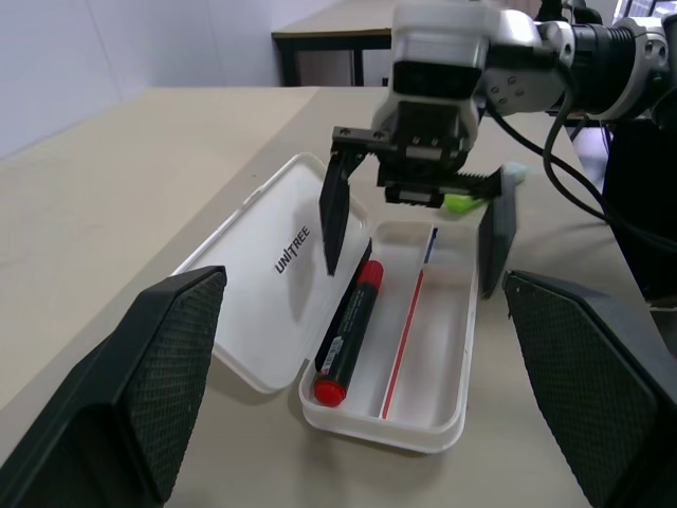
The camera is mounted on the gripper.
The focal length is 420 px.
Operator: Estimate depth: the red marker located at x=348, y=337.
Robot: 24.3 cm
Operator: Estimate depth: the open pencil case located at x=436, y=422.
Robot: 21.1 cm
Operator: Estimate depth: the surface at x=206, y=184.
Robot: 46.1 cm
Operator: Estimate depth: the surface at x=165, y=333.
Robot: 6.9 cm
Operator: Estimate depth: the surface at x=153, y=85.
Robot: 79.5 cm
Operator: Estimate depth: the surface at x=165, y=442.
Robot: 6.8 cm
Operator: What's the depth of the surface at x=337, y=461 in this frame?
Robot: 19.9 cm
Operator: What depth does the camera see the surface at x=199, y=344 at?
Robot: 8.4 cm
